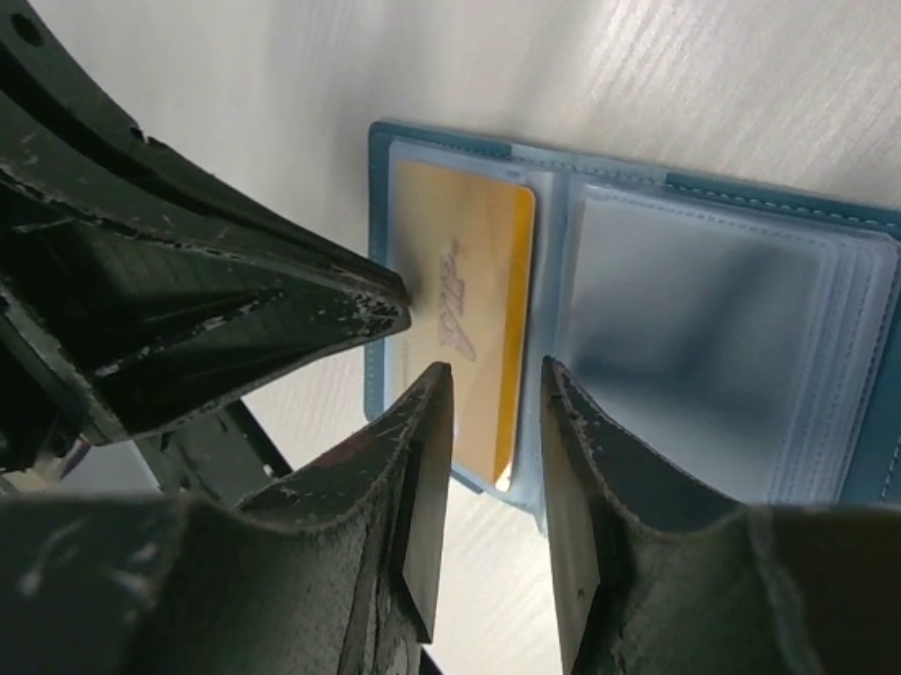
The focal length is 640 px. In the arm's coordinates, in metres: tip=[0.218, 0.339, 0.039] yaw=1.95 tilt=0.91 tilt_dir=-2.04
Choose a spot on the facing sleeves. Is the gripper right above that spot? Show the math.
Facing sleeves: pixel (708, 330)
Spot straight below the gripper: (559, 348)
Error right in the image ≈ 0.040 m
Error up in the image ≈ 0.013 m
Image right, in the arm's axes = (cos(yaw), sin(yaw)) = (cos(1.95), sin(1.95)) = (-0.370, 0.929)
Image up, in the arm's axes = (-sin(yaw), cos(yaw)) = (-0.929, -0.370)
Move = error right * image right + error up * image up = 0.040 * (-0.370, 0.929) + 0.013 * (-0.929, -0.370) = (-0.027, 0.032) m
Target = tip + move = (0.218, 0.339) + (-0.027, 0.032) = (0.191, 0.371) m
Distance to move = sqrt((-0.027)^2 + 0.032^2) = 0.042 m
Lined up (within 0.02 m)? 0.042 >= 0.02, so no
